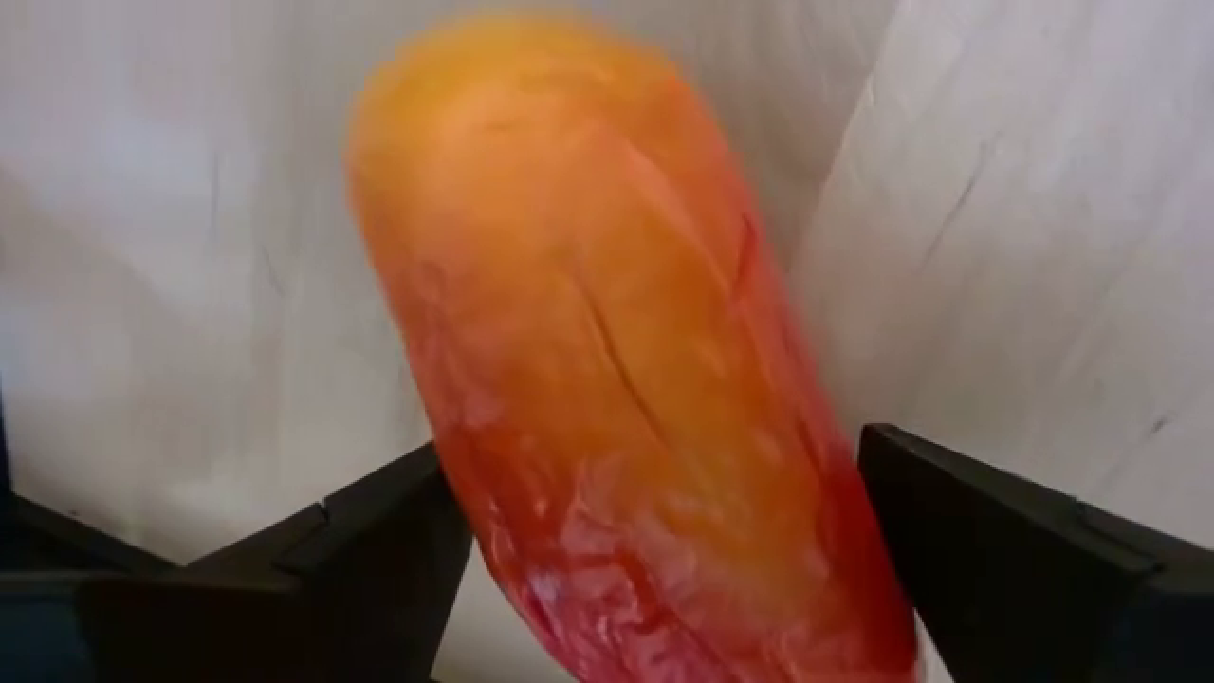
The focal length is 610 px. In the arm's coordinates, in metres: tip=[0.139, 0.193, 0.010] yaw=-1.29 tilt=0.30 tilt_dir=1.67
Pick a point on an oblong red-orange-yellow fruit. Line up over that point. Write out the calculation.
Oblong red-orange-yellow fruit: at (607, 380)
Spot straight below the gripper: (668, 448)
Gap right in the image ~ -0.002 m
Gap up in the image ~ 0.023 m
Image right, in the arm's axes = (cos(yaw), sin(yaw)) = (cos(-1.29), sin(-1.29)) = (0.277, -0.961)
Image up, in the arm's axes = (-sin(yaw), cos(yaw)) = (0.961, 0.277)
Move = gap right * image right + gap up * image up = -0.002 * (0.277, -0.961) + 0.023 * (0.961, 0.277) = (0.022, 0.008) m
Target = tip + move = (0.139, 0.193) + (0.022, 0.008) = (0.161, 0.201) m
Length of the move = sqrt(0.022**2 + 0.008**2) = 0.023 m
Lined up before moving (within 0.02 m)? 0.023 >= 0.02, so no
